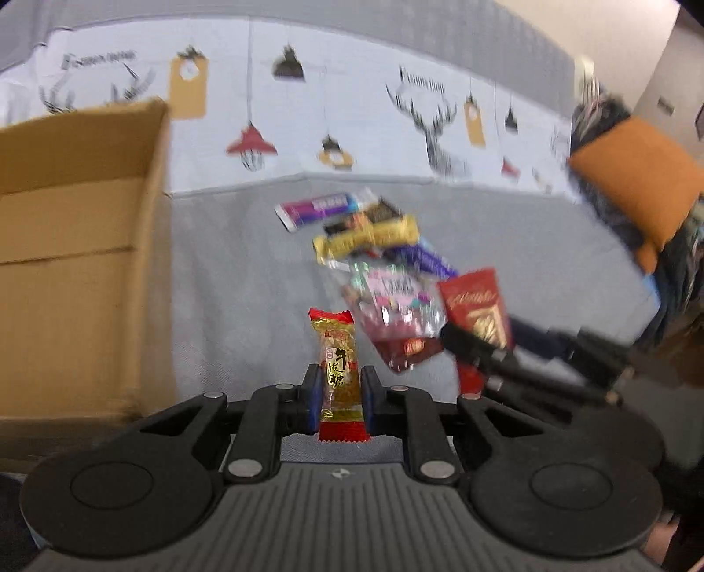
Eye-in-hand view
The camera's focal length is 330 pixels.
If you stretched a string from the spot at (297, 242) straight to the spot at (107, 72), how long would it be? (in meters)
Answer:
0.415 metres
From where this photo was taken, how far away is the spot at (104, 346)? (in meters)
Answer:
0.217 metres
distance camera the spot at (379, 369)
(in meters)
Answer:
0.303 metres
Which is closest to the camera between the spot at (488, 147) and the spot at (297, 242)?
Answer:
The spot at (297, 242)
